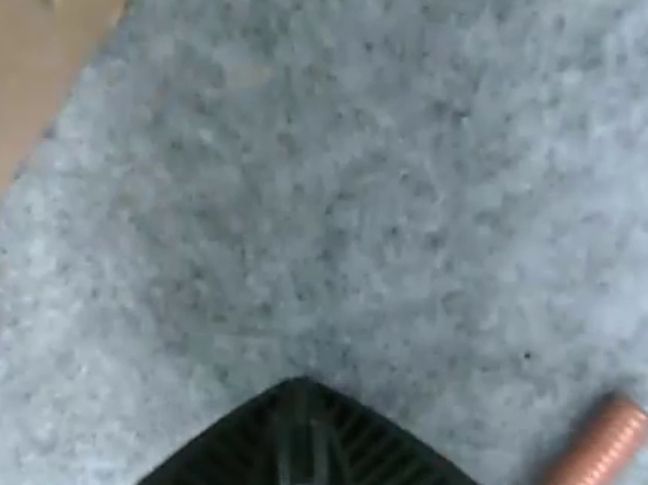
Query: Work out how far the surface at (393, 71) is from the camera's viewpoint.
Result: About 4.4 inches.
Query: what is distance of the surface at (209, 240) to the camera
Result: About 4.6 inches.
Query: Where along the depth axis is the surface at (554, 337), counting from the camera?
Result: About 4.6 inches.
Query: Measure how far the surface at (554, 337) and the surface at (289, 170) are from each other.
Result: About 2.1 inches.
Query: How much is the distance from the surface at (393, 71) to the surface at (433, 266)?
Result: About 1.3 inches.
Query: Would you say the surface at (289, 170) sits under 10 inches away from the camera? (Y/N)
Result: Y.
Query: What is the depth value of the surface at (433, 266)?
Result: About 4.6 inches.
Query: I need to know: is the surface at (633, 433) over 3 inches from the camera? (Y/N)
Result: Y.
